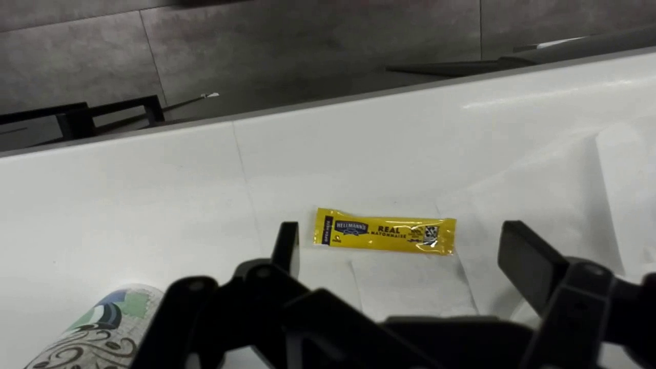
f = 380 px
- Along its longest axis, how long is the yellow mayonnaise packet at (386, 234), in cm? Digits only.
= 11.1
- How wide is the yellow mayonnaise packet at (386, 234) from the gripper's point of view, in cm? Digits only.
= 2.6
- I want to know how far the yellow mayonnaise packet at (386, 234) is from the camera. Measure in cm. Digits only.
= 28.8
